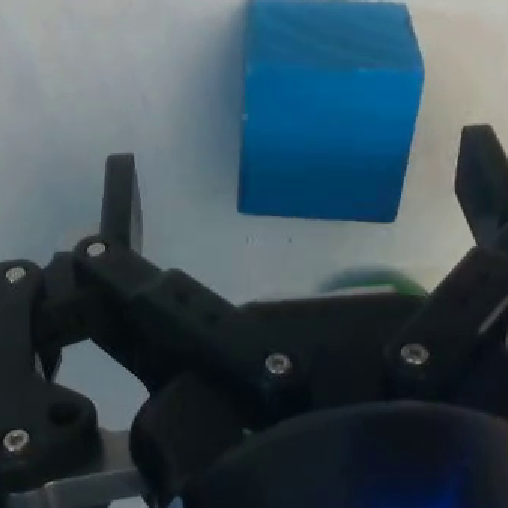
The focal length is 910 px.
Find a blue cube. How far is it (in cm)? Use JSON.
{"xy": [332, 66], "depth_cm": 25.0}
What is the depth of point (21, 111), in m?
0.317
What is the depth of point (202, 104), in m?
0.311
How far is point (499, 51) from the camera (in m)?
0.294
